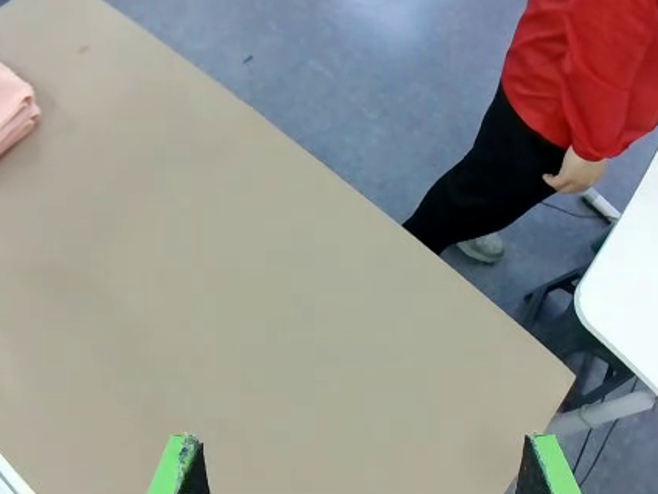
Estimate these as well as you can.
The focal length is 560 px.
What's the z-distance of pixel (x=149, y=313) from the camera? Tell me briefly.
Roughly 69.3 centimeters.
How far is pixel (x=514, y=342) from where the picture was taken? Tell me briefly.
About 74.4 centimeters from the camera.
Based on this photo, what's the distance between pixel (x=503, y=264) and pixel (x=176, y=266)? Tell me briefly.
138.4 centimeters
Can you estimate how far pixel (x=41, y=435) is from pixel (x=514, y=342)? Tell me briefly.
About 64.1 centimeters apart.
Not the pixel distance, the real one: how far is pixel (x=149, y=313) from pixel (x=438, y=281)? Tell me briefly.
~39.1 centimeters
Tell me the depth offset from pixel (x=176, y=266) to pixel (x=151, y=0). Tell me briefly.
138.5 centimeters farther.
